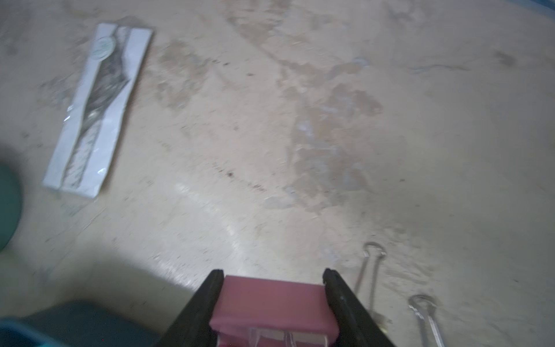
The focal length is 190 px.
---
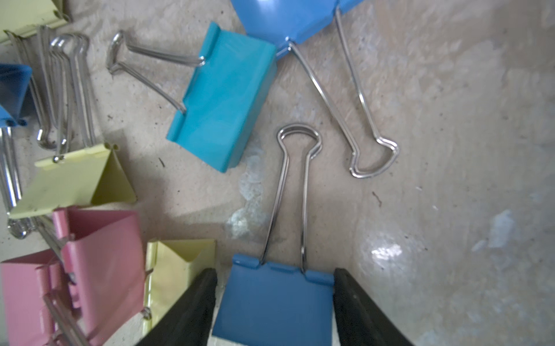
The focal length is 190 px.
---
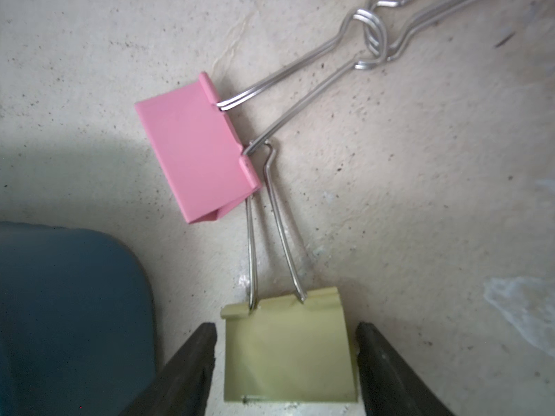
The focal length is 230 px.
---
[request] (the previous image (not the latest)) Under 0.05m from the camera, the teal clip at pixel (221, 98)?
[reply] no
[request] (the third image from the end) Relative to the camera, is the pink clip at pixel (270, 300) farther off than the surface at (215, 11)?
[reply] no
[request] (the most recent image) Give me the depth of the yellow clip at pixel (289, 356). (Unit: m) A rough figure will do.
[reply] Somewhere near 0.09m.
